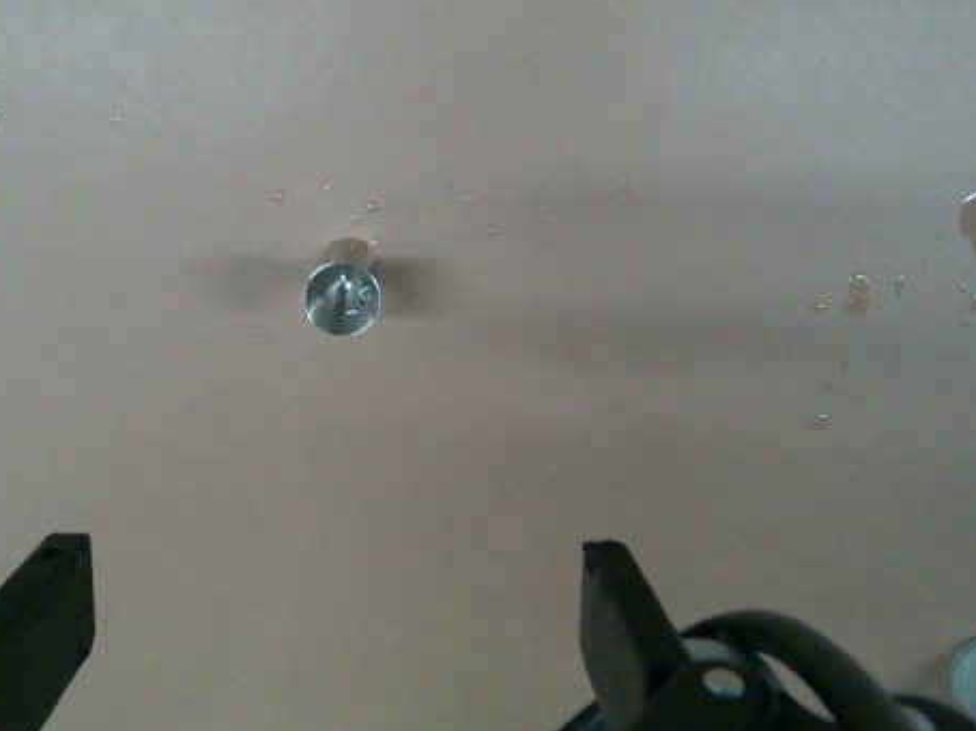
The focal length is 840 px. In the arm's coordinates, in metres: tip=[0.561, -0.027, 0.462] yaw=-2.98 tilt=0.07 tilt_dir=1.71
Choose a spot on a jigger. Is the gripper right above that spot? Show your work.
Jigger: pixel (342, 297)
Spot straight below the gripper: (378, 252)
Offset right in the image ≈ -0.021 m
Offset up in the image ≈ -0.013 m
Image right, in the arm's axes = (cos(yaw), sin(yaw)) = (cos(-2.98), sin(-2.98)) = (-0.987, -0.161)
Image up, in the arm's axes = (-sin(yaw), cos(yaw)) = (0.161, -0.987)
Move = offset right × image right + offset up × image up = -0.021 × (-0.987, -0.161) + (-0.013) × (0.161, -0.987) = (0.019, 0.016) m
Target = tip + move = (0.561, -0.027) + (0.019, 0.016) = (0.580, -0.011) m
Distance to move = √(0.019² + 0.016²) = 0.025 m
Lined up (within 0.02 m)? 0.025 ≥ 0.02, so no
